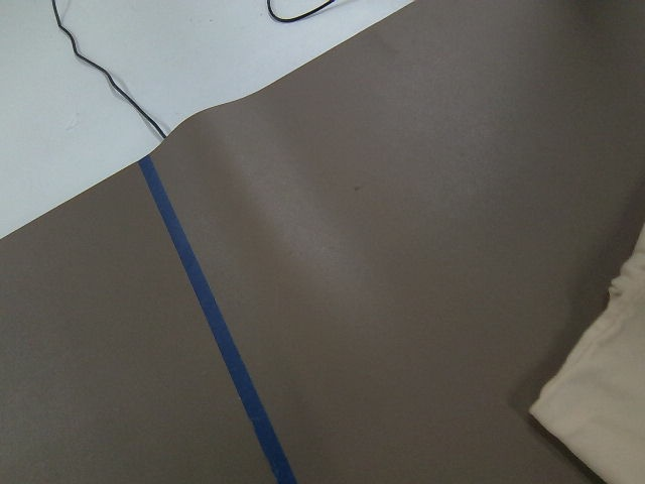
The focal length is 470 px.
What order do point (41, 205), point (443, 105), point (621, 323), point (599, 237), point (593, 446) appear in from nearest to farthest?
point (593, 446), point (621, 323), point (599, 237), point (443, 105), point (41, 205)

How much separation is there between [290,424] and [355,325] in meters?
0.066

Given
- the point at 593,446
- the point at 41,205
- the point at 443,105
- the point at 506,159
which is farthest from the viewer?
the point at 41,205

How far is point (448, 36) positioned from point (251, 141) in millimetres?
167

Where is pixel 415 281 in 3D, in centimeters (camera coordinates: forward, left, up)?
(28.0, -5.5, -2.2)

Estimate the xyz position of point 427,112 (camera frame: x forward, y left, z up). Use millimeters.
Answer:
(326, -73, 92)

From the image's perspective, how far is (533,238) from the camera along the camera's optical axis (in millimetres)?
277

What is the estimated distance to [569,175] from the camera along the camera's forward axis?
0.288m

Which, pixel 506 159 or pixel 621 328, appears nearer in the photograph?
pixel 621 328

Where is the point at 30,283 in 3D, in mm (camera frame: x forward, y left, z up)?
(331, 207, -28)

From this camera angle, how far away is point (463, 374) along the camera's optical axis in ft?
0.836

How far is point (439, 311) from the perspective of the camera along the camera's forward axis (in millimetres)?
271

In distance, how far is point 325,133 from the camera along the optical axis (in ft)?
1.100

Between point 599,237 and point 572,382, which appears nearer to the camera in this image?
point 572,382

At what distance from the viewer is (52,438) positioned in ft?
0.930

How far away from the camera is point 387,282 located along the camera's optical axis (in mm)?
283

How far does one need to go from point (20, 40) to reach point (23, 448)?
55.1 cm

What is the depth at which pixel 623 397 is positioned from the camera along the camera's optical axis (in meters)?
0.234

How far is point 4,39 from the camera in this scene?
0.616m

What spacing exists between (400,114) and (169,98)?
0.991ft

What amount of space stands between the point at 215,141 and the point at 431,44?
0.177m

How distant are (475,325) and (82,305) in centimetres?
25.4
